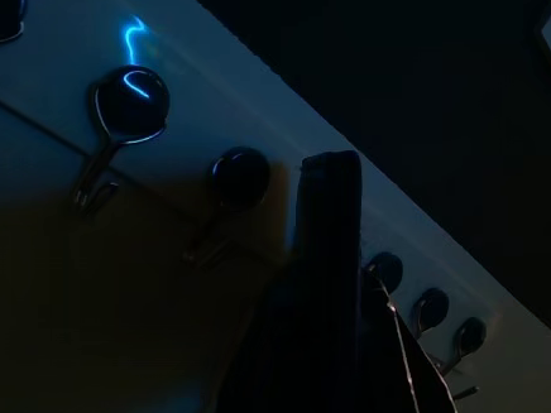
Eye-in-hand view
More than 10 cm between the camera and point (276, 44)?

Yes.

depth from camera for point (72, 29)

Approximately 13.3 cm.

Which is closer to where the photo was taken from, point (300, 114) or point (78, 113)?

Point (78, 113).

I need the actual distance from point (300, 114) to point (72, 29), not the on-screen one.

Approximately 8.2 cm.

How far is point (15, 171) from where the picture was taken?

Approximately 13.4 cm.

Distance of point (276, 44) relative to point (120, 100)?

Approximately 6.0 cm.

